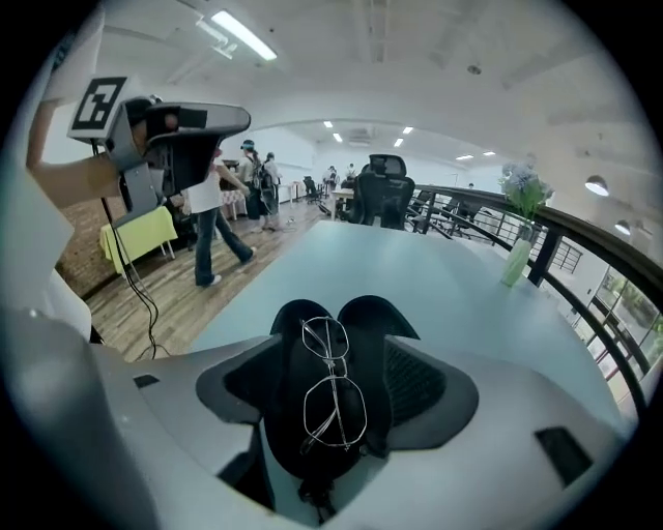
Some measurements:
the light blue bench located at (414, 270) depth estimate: 33 cm.
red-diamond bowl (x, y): No red-diamond bowl in view.
